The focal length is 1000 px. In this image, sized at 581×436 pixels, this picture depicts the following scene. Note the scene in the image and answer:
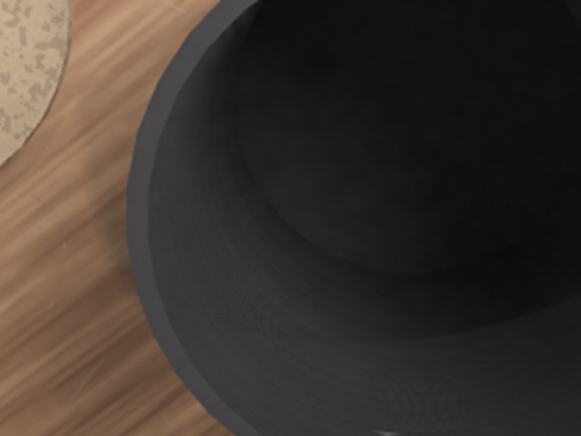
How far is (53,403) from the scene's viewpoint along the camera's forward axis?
26.6 centimetres

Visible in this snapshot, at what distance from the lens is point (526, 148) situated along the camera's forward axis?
23.1 centimetres

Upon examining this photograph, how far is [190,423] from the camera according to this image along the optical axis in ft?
0.868

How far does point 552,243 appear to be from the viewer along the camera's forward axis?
0.219 meters
